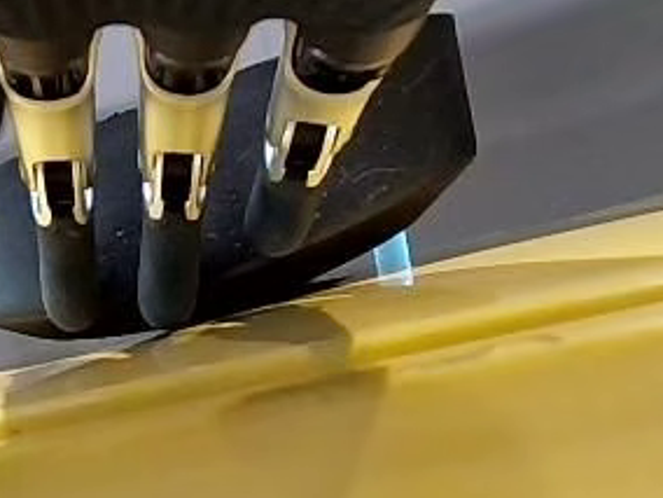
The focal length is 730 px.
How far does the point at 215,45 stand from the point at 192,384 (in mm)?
56

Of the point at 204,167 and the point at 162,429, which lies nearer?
the point at 162,429

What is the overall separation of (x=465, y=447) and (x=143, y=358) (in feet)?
0.122

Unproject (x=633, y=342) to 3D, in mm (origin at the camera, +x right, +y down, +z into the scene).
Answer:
(29, 10, 83)

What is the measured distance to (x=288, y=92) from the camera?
13.7 centimetres

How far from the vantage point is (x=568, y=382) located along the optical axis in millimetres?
82

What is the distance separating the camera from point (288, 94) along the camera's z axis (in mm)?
138

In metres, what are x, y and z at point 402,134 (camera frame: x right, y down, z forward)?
(0.014, -0.024, 0.174)

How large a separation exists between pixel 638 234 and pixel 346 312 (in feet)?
0.108

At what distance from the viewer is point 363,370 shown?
83 millimetres

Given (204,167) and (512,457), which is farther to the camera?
(204,167)

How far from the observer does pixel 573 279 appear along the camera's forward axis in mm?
86

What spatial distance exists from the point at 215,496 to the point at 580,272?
1.78 inches

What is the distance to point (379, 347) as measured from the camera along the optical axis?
0.273ft

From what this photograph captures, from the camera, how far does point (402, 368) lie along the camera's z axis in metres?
0.083

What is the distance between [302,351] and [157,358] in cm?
1.7

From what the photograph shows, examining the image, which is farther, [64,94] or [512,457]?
[64,94]

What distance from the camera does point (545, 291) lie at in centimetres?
8.6

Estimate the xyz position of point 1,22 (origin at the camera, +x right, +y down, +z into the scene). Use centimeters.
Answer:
(-3.6, -2.5, 8.0)

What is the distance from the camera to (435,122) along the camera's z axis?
0.176 metres
